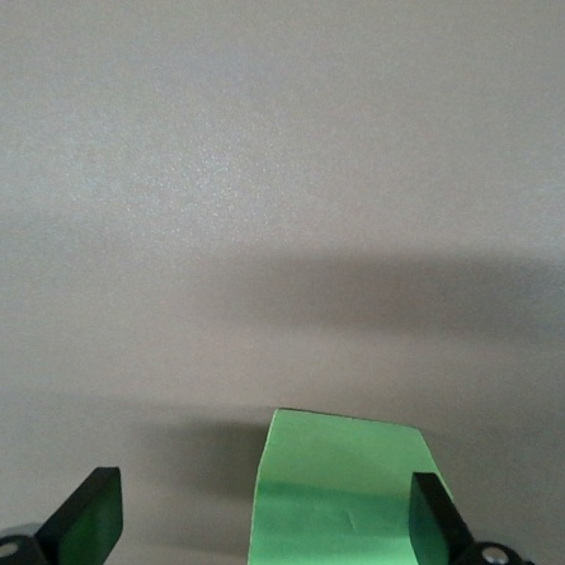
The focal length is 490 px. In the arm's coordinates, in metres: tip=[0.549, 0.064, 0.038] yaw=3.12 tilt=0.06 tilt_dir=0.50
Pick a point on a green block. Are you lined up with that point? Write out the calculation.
Green block: pixel (332, 508)
Where the gripper would land: (266, 496)
Error right in the image ≈ 0.022 m
Error up in the image ≈ 0.004 m
Image right, in the arm's axes = (cos(yaw), sin(yaw)) = (cos(3.12), sin(3.12)) = (-1.000, 0.022)
Image up, in the arm's axes = (-sin(yaw), cos(yaw)) = (-0.022, -1.000)
Move = error right · image right + error up · image up = 0.022 · (-1.000, 0.022) + 0.004 · (-0.022, -1.000) = (-0.022, -0.004) m
Target = tip + move = (0.549, 0.064) + (-0.022, -0.004) = (0.527, 0.060) m
Distance to move = √((-0.022)² + (-0.004)²) = 0.022 m
Lined up (within 0.02 m)? 0.022 ≥ 0.02, so no
